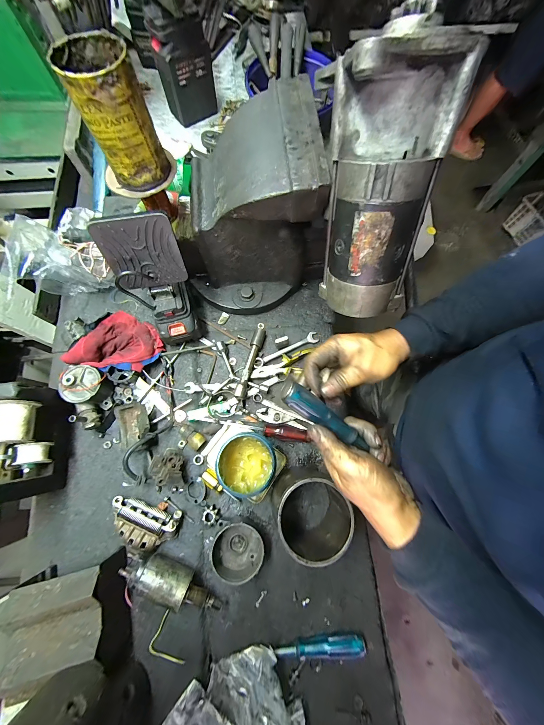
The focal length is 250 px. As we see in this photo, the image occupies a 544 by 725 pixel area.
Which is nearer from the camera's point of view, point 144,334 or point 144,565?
point 144,565

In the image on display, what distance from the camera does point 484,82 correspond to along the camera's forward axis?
1.452 m

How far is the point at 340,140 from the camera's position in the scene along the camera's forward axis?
0.229 m

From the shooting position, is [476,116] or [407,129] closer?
[407,129]

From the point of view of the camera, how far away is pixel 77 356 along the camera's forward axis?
0.453 m

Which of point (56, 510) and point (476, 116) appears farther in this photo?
point (476, 116)

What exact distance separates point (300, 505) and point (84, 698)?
321mm

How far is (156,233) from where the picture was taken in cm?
35.5

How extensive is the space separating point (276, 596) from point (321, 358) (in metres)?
0.409

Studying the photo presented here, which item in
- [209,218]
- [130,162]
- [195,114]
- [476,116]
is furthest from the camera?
[476,116]

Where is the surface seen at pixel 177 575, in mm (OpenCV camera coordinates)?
(-143, 321, 379)

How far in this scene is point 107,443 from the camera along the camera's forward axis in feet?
1.517

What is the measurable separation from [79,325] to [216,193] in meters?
0.374

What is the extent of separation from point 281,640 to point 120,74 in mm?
751

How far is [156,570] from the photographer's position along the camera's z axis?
376 mm

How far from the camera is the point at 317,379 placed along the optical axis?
31.6 centimetres

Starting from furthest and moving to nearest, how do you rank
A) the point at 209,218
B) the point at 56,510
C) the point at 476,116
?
the point at 476,116
the point at 56,510
the point at 209,218

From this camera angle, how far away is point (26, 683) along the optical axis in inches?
11.94

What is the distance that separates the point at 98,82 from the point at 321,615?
0.748 m

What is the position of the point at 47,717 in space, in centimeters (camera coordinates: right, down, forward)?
(-19.1, 30.3, 21.5)

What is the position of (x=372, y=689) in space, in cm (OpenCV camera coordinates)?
(15.5, 50.5, 38.9)

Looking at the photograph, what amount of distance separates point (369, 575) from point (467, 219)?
81.52 inches

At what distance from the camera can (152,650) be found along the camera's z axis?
1.243 feet
